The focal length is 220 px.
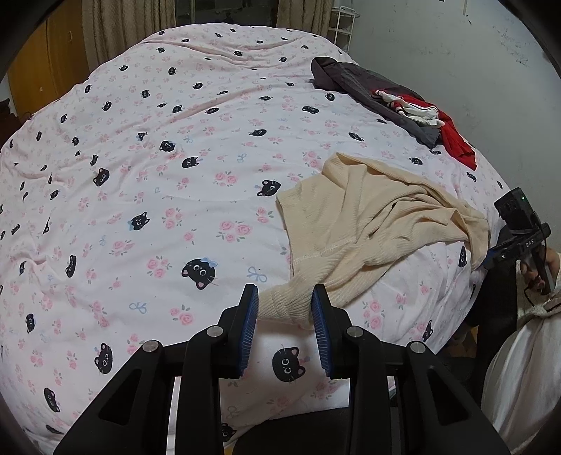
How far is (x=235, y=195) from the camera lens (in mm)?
258

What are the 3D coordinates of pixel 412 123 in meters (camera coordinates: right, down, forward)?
(0.321, -0.278, 0.401)

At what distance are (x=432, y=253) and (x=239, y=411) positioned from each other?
266 mm

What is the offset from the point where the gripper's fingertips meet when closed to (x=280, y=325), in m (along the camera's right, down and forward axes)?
(-0.001, 0.039, 0.038)

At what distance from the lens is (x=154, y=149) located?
1.030ft

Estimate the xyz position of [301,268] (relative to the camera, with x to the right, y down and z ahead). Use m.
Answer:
(0.017, 0.027, 0.182)

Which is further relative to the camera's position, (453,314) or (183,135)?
(183,135)

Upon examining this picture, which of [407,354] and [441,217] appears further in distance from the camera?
[441,217]

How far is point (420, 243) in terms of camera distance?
0.21 metres

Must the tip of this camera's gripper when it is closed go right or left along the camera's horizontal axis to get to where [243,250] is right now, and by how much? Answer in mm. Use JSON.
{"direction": "left", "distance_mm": 35}

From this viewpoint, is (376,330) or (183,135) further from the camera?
(183,135)

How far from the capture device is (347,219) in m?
0.21

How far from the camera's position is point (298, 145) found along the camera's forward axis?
317 mm

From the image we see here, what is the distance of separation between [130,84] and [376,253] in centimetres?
77.8

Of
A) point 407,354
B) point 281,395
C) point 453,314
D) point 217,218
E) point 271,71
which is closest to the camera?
point 407,354

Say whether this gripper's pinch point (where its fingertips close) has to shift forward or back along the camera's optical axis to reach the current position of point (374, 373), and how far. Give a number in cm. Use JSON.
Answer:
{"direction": "back", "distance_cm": 7.7}

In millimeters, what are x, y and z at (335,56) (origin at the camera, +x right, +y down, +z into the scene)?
(234, -780, 665)

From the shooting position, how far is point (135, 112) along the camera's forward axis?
427 millimetres

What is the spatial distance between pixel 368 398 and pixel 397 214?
0.743 ft

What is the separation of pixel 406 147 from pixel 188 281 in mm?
474

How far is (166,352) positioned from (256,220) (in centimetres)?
17.1

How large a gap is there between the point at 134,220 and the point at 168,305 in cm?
13.1

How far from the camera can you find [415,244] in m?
0.21

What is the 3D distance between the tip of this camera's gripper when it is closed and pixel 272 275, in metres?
0.06

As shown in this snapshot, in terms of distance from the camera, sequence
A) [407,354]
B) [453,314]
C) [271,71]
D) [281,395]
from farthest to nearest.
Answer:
[271,71] → [453,314] → [281,395] → [407,354]

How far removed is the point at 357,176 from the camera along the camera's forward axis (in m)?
0.26

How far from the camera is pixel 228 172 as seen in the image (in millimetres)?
270
